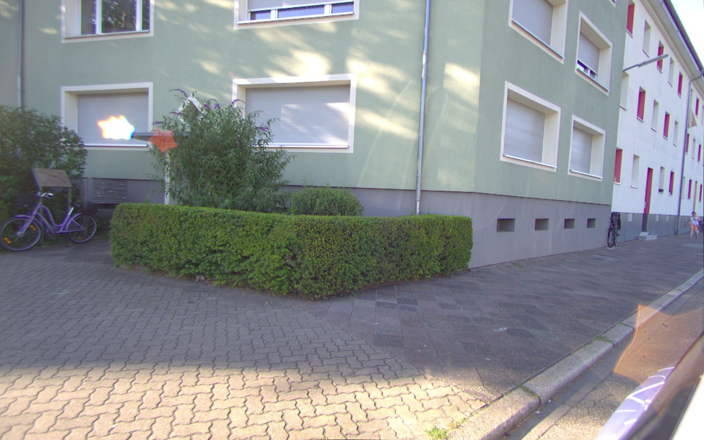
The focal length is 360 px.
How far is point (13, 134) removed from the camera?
7.21m

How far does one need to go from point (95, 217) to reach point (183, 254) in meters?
4.19

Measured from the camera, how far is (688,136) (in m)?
23.7

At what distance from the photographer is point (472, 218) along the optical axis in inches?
302

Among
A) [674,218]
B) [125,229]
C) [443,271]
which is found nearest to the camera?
[125,229]

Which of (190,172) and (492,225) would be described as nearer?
(190,172)

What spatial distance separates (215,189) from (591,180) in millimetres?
11779

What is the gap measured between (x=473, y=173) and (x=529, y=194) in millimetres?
2691

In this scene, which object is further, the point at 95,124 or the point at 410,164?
the point at 95,124

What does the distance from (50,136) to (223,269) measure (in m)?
6.84

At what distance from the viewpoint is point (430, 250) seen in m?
6.43

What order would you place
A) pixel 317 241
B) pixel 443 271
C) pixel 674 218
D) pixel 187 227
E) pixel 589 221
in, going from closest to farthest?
1. pixel 317 241
2. pixel 187 227
3. pixel 443 271
4. pixel 589 221
5. pixel 674 218

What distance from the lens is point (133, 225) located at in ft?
18.4

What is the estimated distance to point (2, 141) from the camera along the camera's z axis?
24.0ft

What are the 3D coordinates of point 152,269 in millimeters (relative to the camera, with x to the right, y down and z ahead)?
(-3023, 805, 5642)

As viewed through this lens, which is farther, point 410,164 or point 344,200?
point 410,164

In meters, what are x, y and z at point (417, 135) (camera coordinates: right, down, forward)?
(1.52, -1.67, 7.86)

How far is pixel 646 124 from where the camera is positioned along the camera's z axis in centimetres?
1697

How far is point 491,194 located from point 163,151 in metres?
6.63

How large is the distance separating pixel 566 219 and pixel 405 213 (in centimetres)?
663

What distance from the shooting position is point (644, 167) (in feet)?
56.7

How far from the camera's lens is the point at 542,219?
34.2ft

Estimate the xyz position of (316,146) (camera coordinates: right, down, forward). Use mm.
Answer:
(-715, -1560, 8502)
